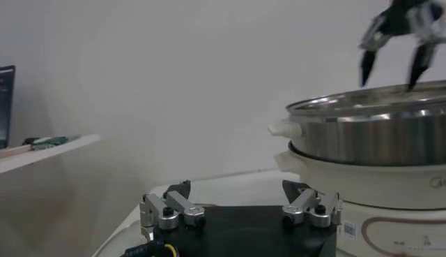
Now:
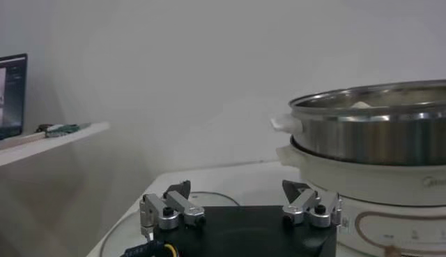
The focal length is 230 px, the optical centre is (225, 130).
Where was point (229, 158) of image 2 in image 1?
[225, 168]
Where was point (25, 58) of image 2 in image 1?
[13, 70]
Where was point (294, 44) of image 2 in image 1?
[287, 50]
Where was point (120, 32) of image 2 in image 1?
[111, 42]
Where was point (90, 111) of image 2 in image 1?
[80, 123]
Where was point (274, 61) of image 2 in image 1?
[267, 68]
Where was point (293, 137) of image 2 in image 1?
[291, 142]
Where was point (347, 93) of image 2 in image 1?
[345, 97]
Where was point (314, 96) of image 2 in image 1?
[312, 101]
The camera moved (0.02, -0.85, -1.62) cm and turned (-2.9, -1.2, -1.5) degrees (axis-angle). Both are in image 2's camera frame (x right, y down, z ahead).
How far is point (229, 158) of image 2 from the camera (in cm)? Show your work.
Match in image 1: (225, 168)
Lens distortion: small
With the camera's turn undone = (225, 168) rotated by (2.9, 1.2, 1.5) degrees = (229, 156)
Parallax in y = 156 - 158 = -2 px, too small to triangulate
Depth by eye ≈ 76.9 cm
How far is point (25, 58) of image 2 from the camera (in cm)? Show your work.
Match in image 1: (13, 70)
Lens distortion: small
With the camera's turn undone = (13, 70) rotated by (2.9, 1.2, 1.5) degrees = (20, 53)
Parallax in x = 20 - 25 = -5 px, too small to triangulate
Depth by eye ≈ 67.5 cm
